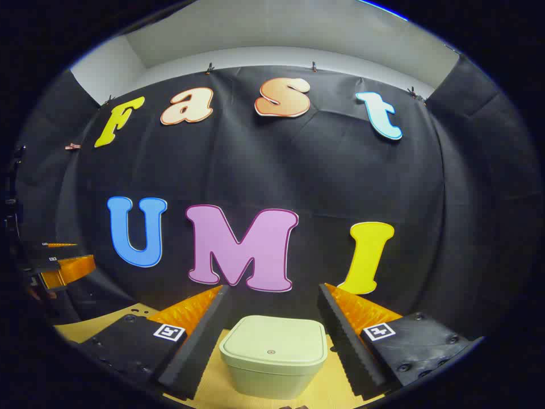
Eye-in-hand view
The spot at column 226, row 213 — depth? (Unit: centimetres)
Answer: Approximately 54.1 cm.
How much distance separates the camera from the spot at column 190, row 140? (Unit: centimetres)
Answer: Approximately 55.6 cm.
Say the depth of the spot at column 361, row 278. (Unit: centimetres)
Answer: Approximately 50.9 cm.
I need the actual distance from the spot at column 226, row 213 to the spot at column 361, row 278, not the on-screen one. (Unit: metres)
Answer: Approximately 0.503 m.
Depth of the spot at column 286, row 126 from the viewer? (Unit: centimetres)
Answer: Approximately 54.3 cm.
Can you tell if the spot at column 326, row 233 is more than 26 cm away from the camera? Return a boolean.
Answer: True
